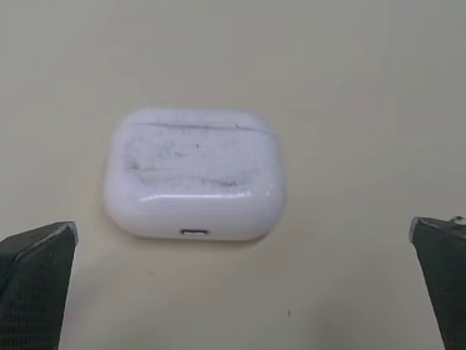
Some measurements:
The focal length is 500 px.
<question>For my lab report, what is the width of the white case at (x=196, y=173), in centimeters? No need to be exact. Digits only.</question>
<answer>5</answer>
